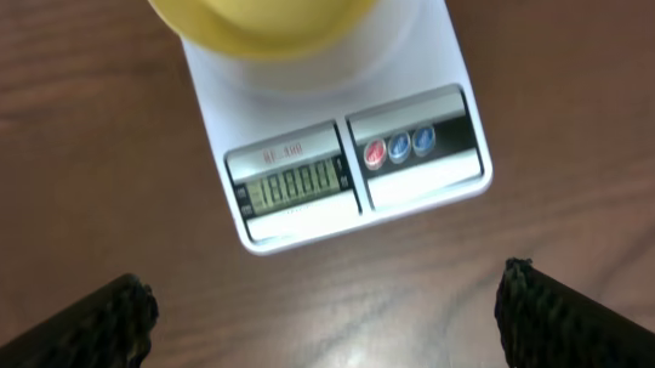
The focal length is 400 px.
Query: How far does the display extend at its longest? Report lengths in millimeters. Reply in plain English.
Result: Estimated 53 mm.
Query: How wide is the display, so I know how far to open the claw? Report lengths in millimeters. Reply in plain English.
Result: It measures about 20 mm.
Query: I need the actual distance from the display located at (300, 184) to the white scale located at (346, 157), not the on-screen one. Report lengths in millimeters. Reply in plain English.
Result: It's about 31 mm.
Query: What's the z-distance of the white scale from the camera? Report lengths in millimeters. Reply in plain English.
Result: It's roughly 226 mm from the lens.
